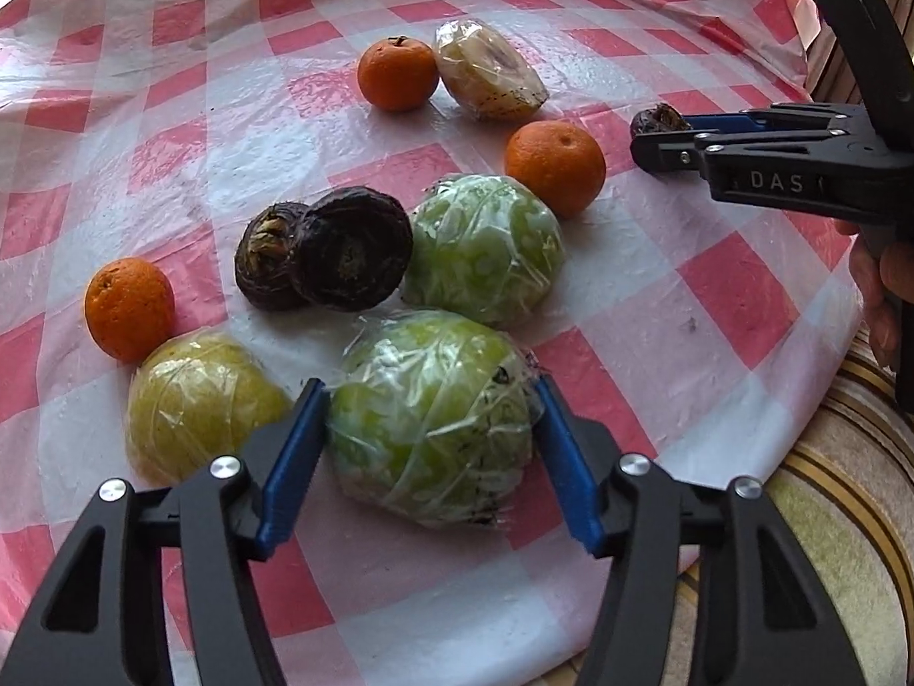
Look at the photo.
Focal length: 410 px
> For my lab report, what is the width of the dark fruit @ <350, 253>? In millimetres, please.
36 millimeters
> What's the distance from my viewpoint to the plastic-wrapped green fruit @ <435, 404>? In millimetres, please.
86 millimeters
